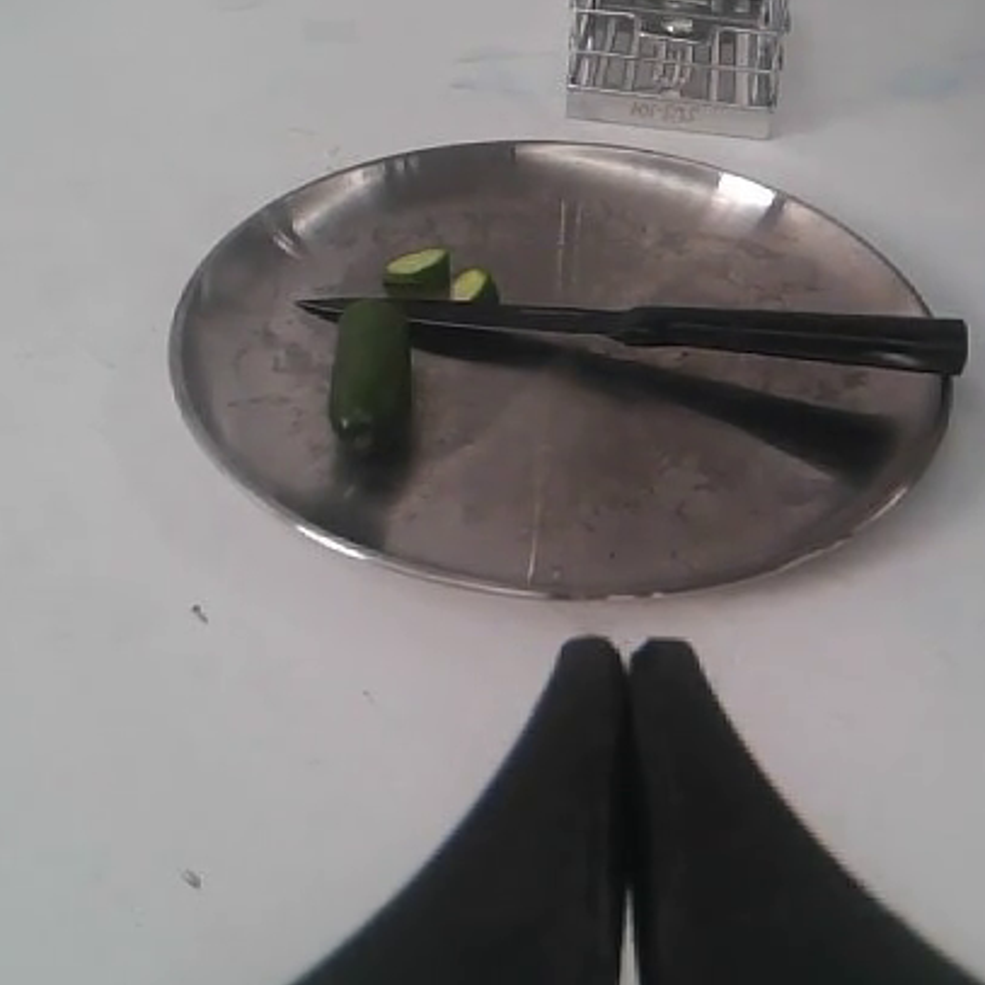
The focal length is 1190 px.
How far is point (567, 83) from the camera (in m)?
0.575
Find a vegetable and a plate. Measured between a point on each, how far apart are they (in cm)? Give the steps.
Vegetable: at (369, 378), depth ≈ 36.7 cm
Plate: at (584, 468), depth ≈ 36.8 cm
Difference in the image plane ≈ 7.2 cm
Depth difference = 36.8 - 36.7 = 0.1 cm
Distance = √(difference in the image plane² + depth difference²) = √(7.2² + 0.1²) = 7.2 cm
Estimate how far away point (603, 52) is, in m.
0.620
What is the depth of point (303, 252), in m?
0.444
